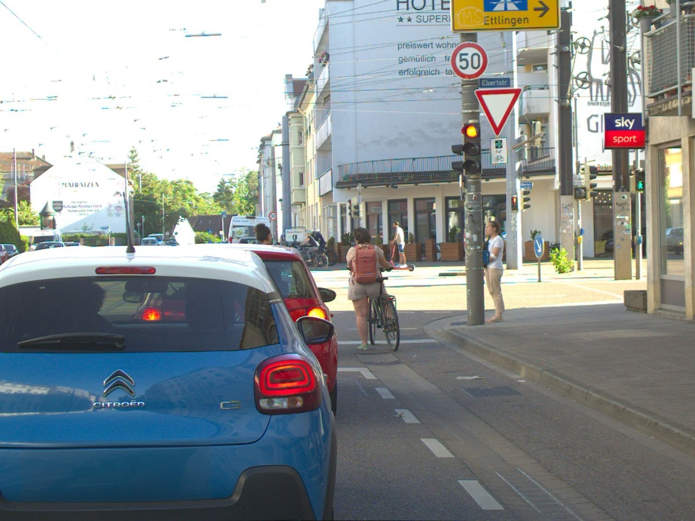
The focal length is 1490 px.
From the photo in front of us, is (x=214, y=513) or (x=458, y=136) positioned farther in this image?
(x=458, y=136)

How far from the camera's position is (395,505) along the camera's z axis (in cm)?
859

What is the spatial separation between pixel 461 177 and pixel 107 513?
201 feet

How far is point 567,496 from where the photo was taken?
898cm

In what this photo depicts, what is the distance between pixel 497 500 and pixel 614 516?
78 centimetres

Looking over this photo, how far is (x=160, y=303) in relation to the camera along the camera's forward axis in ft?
19.0

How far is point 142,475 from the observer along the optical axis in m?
5.56

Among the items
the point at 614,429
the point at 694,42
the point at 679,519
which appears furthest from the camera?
the point at 694,42

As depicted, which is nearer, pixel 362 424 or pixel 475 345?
pixel 362 424

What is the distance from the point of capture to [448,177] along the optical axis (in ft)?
219

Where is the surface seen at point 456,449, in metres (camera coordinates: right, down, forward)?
(0.80, 1.37, 10.89)

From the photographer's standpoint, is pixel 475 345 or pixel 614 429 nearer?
pixel 614 429

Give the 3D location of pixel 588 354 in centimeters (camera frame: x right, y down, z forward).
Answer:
(273, 106, 1683)

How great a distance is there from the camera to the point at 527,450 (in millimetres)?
10812

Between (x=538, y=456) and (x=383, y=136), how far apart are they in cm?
6377

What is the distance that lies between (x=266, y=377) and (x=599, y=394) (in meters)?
7.80

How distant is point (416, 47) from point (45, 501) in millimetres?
69542

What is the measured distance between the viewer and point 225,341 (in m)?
5.86

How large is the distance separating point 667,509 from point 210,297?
3522 mm

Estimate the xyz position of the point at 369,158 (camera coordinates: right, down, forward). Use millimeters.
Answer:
(1106, -5054, 74094)

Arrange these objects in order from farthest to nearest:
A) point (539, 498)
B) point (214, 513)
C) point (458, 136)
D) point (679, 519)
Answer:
1. point (458, 136)
2. point (539, 498)
3. point (679, 519)
4. point (214, 513)

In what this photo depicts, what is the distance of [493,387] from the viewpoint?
15.1 meters

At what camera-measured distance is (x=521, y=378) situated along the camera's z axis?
52.4ft
